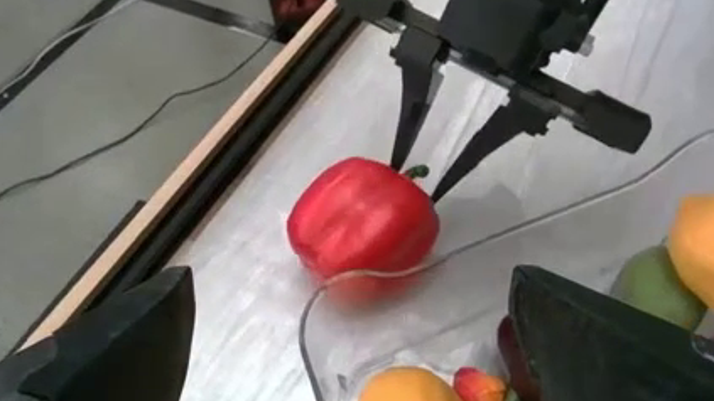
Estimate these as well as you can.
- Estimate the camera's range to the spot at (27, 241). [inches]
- Roughly 53.5 inches from the viewpoint.
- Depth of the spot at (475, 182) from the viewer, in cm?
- 41.1 centimeters.
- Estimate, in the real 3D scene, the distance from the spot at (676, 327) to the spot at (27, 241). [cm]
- 157.3 centimeters or so.
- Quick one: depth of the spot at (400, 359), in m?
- Estimated at 0.336 meters.
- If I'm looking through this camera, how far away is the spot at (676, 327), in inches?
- 3.2 inches.
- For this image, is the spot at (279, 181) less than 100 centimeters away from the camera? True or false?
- true
